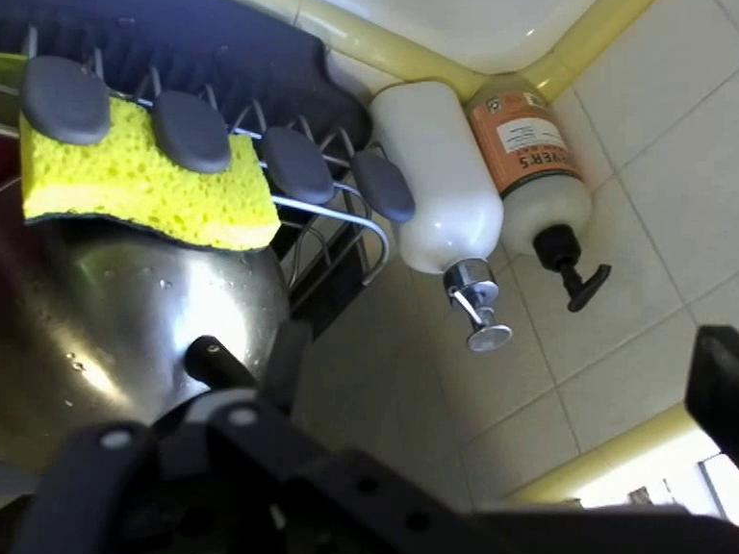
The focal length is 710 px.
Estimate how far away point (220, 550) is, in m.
0.115
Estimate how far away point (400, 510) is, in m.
0.087
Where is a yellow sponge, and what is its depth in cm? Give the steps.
Location: (114, 179)
Edges: (21, 150), (268, 189)
Span in the image = sqrt((268 - 21)^2 + (189 - 150)^2) = 250 px
Physical span ≈ 11.4 cm
Distance from the camera = focal length * physical span / span in the image = 710 * 11.4 / 250 = 32.4 cm
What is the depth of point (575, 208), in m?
0.466
